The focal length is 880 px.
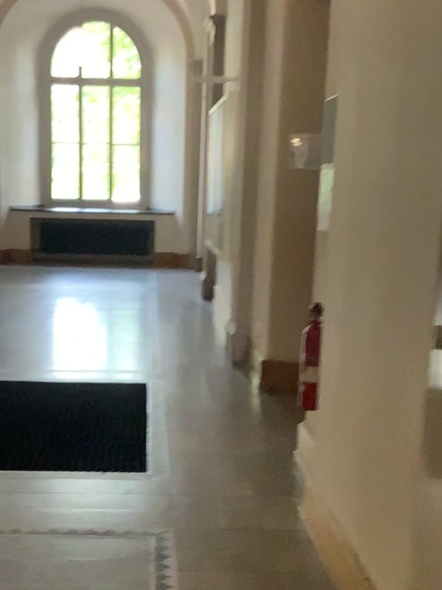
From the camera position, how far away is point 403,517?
233cm

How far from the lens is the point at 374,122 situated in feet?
9.36

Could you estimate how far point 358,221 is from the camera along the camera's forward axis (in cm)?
294

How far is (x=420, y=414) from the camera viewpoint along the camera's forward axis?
86.2 inches

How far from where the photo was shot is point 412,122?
7.95ft

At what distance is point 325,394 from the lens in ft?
10.6

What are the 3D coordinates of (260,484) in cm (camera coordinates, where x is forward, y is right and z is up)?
(425, 19, -92)

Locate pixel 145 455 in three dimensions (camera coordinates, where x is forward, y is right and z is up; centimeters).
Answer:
(458, -40, -85)

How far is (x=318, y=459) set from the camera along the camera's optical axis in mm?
3362

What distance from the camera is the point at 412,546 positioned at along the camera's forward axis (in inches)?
89.2

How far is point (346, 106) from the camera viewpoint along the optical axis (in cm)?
300

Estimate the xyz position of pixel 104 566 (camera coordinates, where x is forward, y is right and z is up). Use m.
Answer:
(3.25, -0.44, -1.03)
